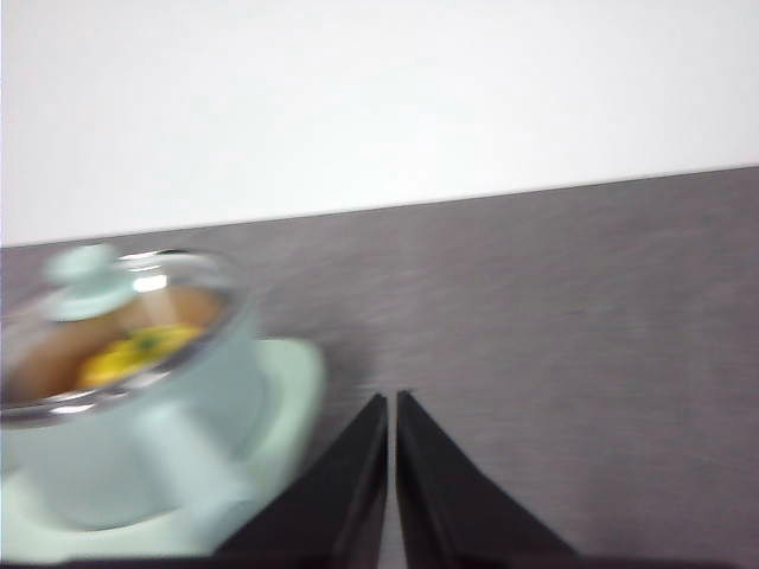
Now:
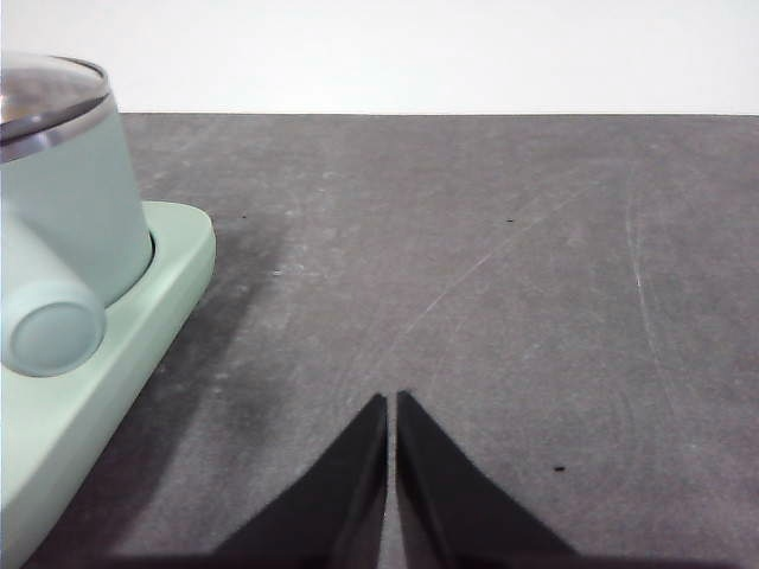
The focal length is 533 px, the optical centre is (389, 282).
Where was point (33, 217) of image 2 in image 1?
[199, 405]
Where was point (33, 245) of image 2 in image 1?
[209, 443]
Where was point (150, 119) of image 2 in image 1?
[248, 228]
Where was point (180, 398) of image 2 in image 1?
hidden
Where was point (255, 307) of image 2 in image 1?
hidden
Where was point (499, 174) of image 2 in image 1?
[564, 260]
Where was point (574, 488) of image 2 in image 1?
out of view
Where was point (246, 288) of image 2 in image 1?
[344, 403]
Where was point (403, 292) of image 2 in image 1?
[483, 400]
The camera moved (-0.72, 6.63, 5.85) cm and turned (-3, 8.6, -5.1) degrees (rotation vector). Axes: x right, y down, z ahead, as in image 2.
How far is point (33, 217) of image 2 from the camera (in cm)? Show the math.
Same point in image 1: (199, 405)
Lens distortion: small
Without the rotation = (199, 405) rotated by (3, -8.6, 5.1) degrees = (96, 361)
Disparity in y = 361 − 217 = 144 px
Pixels from centre = 361 − 282 = 79 px
Depth = (focal length × move down − pixels from centre × move ahead) ÷ disparity = (533 × 6.63 − 79 × 5.85) ÷ 144 = (3533.79 − 462.15) ÷ 144 = 3071.64 ÷ 144 = 21.3 cm
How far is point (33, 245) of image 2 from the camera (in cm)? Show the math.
Same point in image 1: (209, 443)
Lens distortion: small
Without the rotation = (209, 443) rotated by (3, -8.6, 5.1) degrees = (104, 402)
Disparity in y = 402 − 245 = 157 px
Pixels from centre = 402 − 282 = 120 px
Depth = (focal length × move down − pixels from centre × move ahead) ÷ disparity = (533 × 6.63 − 120 × 5.85) ÷ 157 = (3533.79 − 702) ÷ 157 = 2831.79 ÷ 157 = 18.0 cm
